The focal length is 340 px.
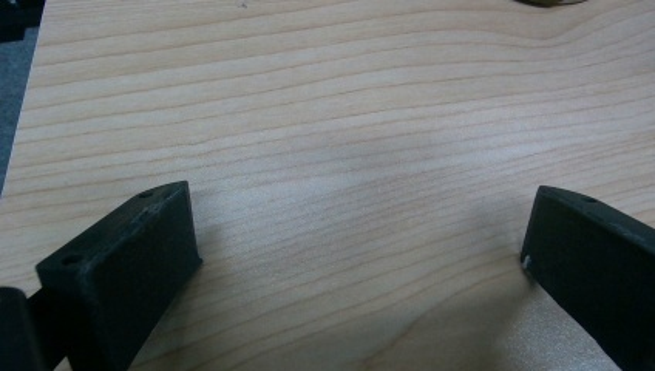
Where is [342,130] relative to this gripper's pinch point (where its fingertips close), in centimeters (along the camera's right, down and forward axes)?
(-0.5, -2.6, 0.1)

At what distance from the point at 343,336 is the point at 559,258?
55 mm

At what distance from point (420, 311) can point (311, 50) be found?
10.0 cm

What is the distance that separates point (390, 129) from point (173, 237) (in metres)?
0.075

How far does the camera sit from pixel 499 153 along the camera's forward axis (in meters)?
0.111

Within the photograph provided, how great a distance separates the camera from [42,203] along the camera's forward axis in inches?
4.04

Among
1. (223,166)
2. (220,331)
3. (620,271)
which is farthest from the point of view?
(223,166)

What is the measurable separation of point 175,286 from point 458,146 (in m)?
0.094

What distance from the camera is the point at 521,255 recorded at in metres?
0.097

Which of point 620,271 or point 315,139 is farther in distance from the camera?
point 315,139

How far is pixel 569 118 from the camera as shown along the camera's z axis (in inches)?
4.63

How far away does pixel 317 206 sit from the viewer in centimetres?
10.3

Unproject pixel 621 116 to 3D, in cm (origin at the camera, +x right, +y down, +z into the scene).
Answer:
(10.4, -2.5, 11.8)

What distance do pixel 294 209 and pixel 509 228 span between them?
65 mm

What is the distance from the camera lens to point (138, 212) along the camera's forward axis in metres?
0.068

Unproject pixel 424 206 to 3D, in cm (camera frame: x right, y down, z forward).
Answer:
(3.0, 0.6, 10.3)

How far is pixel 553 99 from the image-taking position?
121mm

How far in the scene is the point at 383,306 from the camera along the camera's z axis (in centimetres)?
9.1

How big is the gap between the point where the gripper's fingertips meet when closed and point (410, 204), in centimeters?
1.9

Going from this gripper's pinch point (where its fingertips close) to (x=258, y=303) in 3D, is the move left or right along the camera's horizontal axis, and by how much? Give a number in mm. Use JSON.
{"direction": "left", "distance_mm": 28}

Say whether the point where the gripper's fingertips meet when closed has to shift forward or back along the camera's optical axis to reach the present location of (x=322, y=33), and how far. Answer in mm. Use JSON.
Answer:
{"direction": "forward", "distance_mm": 20}

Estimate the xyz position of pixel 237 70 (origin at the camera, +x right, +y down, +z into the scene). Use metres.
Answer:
(-0.034, -0.043, 0.125)

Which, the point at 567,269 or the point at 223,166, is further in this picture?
the point at 223,166

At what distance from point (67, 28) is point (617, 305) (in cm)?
19.4

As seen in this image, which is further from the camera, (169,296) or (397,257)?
(397,257)

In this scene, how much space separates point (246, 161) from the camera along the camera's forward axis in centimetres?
10.9

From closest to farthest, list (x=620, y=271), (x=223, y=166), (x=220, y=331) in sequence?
(x=620, y=271) < (x=220, y=331) < (x=223, y=166)
